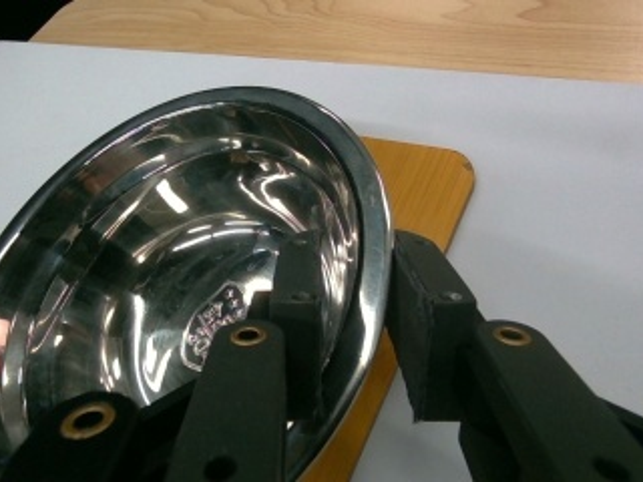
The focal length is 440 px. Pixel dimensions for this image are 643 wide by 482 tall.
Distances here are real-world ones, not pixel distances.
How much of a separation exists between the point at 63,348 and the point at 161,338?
0.120 ft

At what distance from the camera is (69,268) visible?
16.9 centimetres

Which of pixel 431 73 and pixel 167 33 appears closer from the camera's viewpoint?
pixel 431 73

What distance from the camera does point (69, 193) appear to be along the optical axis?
169 millimetres

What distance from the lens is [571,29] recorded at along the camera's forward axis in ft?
0.679

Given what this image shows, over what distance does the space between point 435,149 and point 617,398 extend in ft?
0.320

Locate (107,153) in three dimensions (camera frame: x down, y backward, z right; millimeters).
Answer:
(-34, -169, -83)

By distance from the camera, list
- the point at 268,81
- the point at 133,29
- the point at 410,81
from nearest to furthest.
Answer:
1. the point at 410,81
2. the point at 268,81
3. the point at 133,29

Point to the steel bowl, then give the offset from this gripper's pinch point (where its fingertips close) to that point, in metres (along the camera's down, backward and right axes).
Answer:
[165, 272], offset (0.006, -0.057, -0.069)

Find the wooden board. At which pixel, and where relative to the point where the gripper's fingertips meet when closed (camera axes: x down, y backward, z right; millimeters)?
(426, 181), offset (-28, -47, 30)

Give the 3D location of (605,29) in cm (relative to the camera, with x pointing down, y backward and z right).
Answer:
(-9.8, -20.0, 13.1)

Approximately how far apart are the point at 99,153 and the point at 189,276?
0.060m

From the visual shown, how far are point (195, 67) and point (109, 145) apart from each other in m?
0.114

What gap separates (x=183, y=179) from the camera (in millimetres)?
172

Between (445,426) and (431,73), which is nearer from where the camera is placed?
(445,426)

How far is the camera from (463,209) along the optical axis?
0.494ft

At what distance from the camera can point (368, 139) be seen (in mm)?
179

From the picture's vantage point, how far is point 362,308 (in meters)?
0.084

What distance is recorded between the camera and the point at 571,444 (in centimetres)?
4.8
